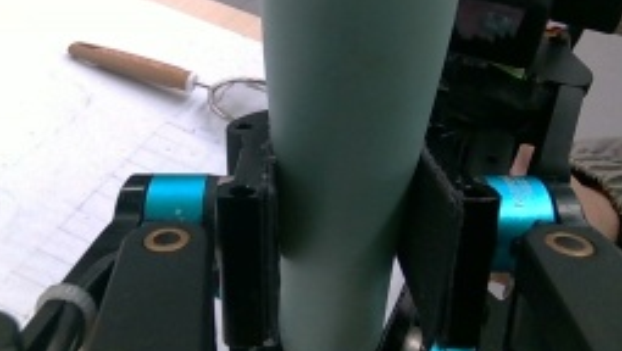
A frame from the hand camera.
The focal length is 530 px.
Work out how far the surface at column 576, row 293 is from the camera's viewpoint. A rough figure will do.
about 6cm

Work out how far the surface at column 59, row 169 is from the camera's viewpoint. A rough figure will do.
about 36cm

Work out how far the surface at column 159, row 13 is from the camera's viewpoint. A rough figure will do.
about 57cm

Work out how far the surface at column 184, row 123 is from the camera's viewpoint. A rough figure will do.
about 44cm

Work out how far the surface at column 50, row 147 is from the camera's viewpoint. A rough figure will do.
about 37cm

